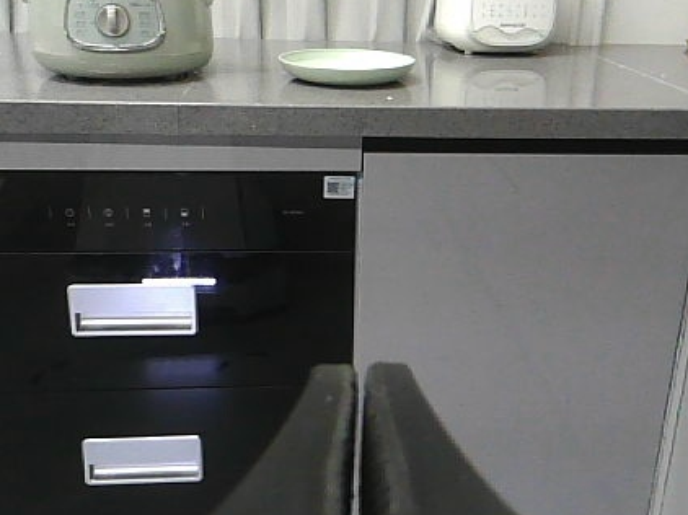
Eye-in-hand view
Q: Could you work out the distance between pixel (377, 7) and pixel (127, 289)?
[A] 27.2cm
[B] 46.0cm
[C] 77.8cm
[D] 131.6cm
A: [C]
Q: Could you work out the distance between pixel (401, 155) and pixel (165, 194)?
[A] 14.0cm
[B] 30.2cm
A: [B]
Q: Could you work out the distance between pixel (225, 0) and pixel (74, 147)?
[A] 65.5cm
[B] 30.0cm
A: [A]
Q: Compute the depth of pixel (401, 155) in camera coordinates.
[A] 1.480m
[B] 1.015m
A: [B]
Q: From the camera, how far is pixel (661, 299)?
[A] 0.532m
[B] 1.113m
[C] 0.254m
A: [B]
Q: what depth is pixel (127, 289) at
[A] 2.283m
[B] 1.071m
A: [B]
